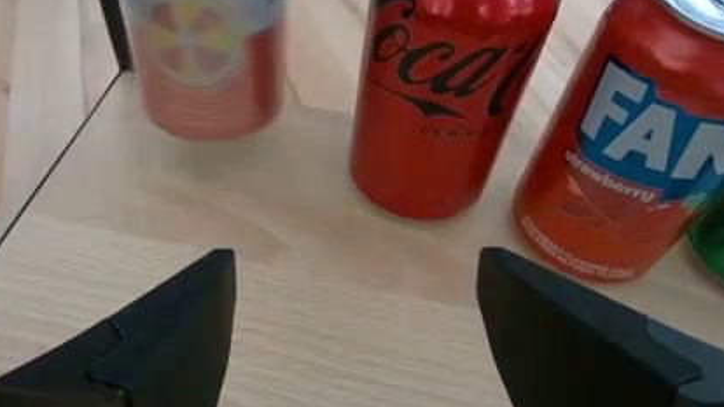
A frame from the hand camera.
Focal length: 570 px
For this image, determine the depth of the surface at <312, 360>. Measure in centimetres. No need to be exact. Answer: From the lens, the surface at <312, 360> is about 22 centimetres away.
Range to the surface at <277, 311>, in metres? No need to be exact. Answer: Relative to the camera, the surface at <277, 311> sits at a depth of 0.23 metres.
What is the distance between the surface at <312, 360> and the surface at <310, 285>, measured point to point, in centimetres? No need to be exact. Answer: Going straight from the surface at <312, 360> to the surface at <310, 285> covers 3 centimetres.
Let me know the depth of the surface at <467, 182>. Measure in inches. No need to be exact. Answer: Seen from the camera, the surface at <467, 182> lies at a depth of 10 inches.
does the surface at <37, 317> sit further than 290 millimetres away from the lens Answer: No
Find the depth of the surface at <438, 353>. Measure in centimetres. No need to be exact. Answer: The distance between the lens and the surface at <438, 353> is 23 centimetres.
